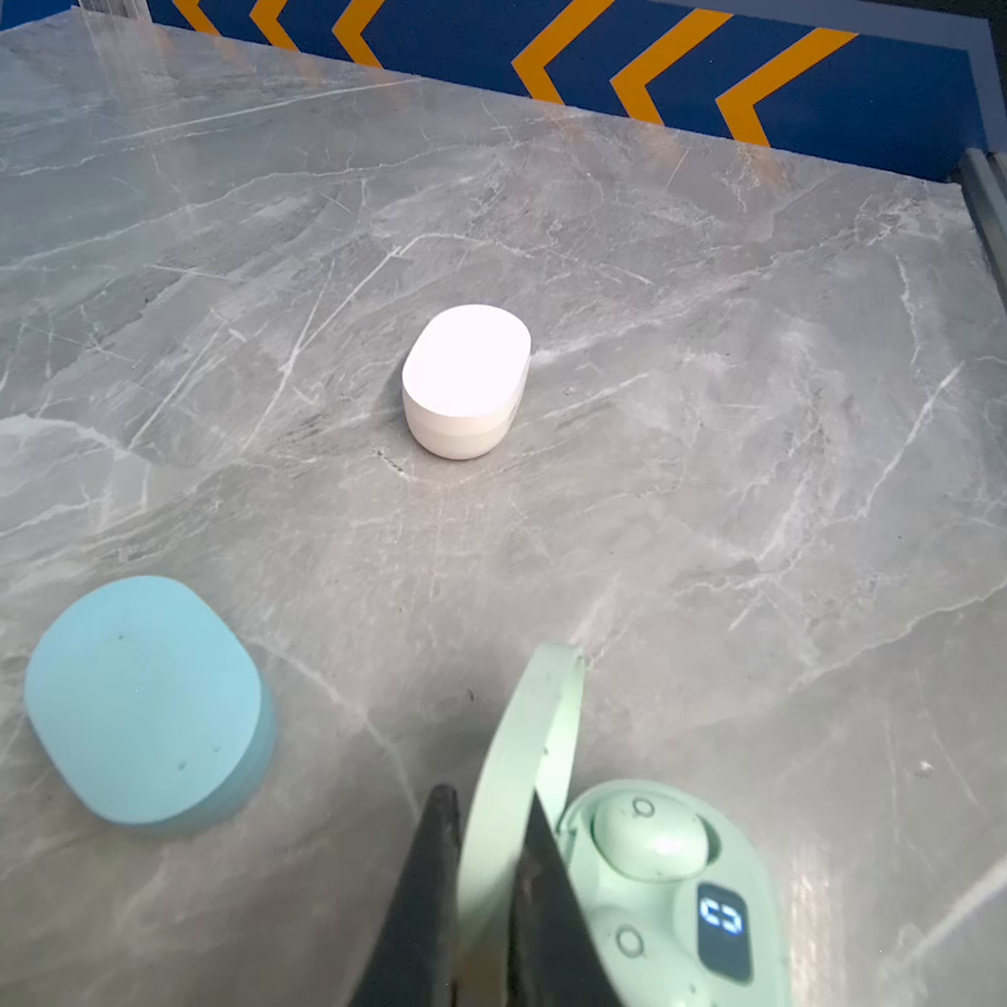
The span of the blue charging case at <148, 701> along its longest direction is 60 millimeters.
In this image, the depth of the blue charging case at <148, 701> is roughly 124 millimeters.
